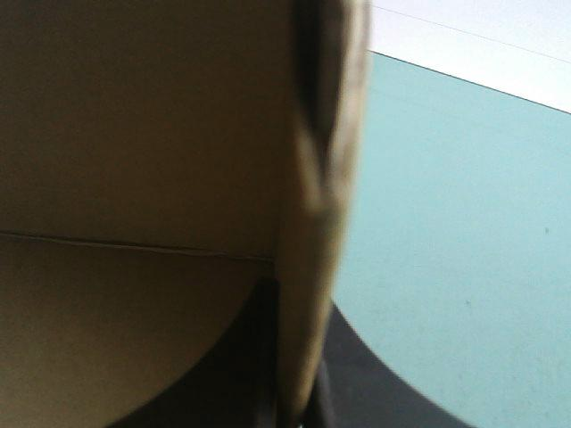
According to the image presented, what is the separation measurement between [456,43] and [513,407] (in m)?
0.308

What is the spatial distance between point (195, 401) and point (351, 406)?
23mm

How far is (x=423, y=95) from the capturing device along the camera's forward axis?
36.5 cm

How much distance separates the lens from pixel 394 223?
0.922ft

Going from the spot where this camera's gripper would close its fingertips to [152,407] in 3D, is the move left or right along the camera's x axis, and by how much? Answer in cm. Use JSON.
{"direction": "left", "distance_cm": 2.0}

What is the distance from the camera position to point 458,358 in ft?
0.768

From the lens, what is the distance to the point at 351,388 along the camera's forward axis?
0.231 ft

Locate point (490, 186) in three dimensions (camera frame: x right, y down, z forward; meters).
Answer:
(0.145, -0.005, 0.313)

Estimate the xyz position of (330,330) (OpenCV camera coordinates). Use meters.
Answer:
(0.009, 0.028, 0.090)

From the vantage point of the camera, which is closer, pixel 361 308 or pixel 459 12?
pixel 361 308

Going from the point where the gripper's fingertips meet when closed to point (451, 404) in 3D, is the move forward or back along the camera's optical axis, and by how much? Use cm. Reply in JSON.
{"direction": "forward", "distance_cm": 9.7}

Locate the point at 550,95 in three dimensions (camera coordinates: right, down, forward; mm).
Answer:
(233, -86, 390)

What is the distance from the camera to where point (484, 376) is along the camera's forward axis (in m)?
0.230

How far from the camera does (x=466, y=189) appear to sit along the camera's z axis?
12.11 inches

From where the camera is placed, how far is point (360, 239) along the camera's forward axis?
27.0 centimetres

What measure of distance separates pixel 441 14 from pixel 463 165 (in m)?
0.161

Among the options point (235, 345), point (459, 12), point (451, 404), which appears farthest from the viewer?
point (459, 12)

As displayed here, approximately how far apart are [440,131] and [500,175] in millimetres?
53

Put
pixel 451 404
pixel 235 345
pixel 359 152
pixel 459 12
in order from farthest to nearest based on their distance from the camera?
pixel 459 12
pixel 359 152
pixel 451 404
pixel 235 345

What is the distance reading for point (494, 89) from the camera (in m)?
0.384

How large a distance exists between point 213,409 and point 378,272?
0.676 ft

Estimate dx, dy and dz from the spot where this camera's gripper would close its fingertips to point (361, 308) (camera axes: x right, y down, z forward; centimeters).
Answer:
(4.1, 3.1, 12.0)

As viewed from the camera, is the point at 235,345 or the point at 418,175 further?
the point at 418,175

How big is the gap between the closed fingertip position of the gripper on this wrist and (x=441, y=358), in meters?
0.147

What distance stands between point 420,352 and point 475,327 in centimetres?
3.8

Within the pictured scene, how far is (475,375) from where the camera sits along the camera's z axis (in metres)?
0.230
